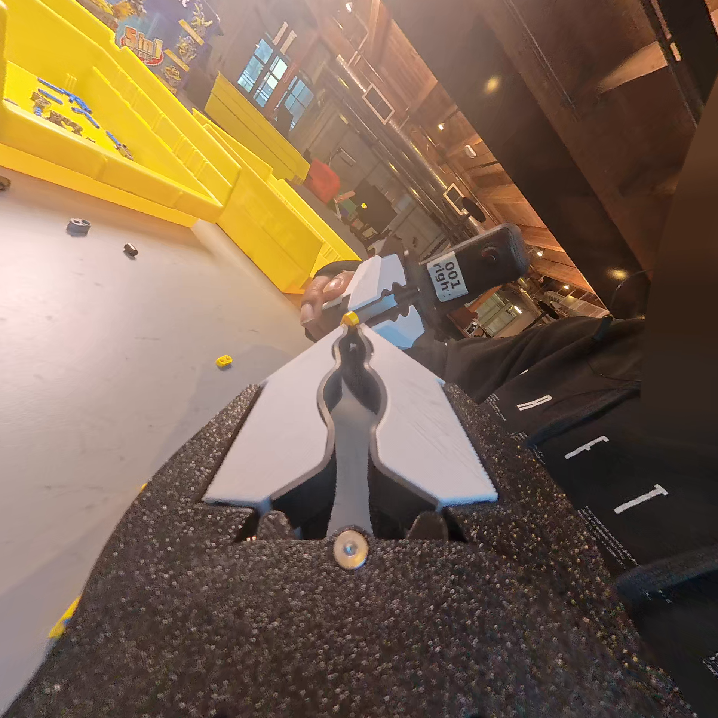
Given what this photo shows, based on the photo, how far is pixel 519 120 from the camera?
128.50 inches

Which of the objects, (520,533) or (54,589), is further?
(54,589)

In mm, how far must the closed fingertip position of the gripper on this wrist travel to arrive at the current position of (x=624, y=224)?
4702

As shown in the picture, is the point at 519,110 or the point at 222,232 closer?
the point at 222,232

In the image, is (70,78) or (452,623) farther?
(70,78)

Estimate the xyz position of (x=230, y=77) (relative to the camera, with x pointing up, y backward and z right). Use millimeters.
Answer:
(2999, -3210, -1365)

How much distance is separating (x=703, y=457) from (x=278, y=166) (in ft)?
3.454

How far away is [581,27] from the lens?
2.644m

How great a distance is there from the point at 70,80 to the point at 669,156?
4.650m

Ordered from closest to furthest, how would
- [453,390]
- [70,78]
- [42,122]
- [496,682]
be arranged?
[496,682] → [453,390] → [42,122] → [70,78]

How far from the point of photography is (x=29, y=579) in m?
0.105

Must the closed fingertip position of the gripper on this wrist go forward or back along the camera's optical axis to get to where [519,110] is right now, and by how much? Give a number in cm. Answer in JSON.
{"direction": "forward", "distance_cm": 304.3}

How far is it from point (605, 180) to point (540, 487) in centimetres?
455.4

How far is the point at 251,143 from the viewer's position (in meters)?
0.867

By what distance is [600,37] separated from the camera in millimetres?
2622

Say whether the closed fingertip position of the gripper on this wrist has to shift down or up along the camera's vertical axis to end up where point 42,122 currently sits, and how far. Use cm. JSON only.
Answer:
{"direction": "up", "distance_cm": 15.6}

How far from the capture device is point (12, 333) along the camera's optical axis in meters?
0.157

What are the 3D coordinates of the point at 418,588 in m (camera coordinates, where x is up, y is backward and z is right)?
(-0.036, -0.047, 0.009)

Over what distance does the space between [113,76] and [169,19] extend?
15.2 cm

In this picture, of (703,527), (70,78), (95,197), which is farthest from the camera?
(70,78)

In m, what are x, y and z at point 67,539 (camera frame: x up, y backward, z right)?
(-0.071, -0.118, -0.115)

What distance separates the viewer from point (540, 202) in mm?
3758

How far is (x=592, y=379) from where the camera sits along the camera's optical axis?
28.9 cm

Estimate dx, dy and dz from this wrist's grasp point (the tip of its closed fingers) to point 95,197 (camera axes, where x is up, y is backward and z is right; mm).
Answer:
(143, -141, -257)

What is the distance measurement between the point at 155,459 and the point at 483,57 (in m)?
4.427

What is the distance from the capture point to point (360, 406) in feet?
1.262
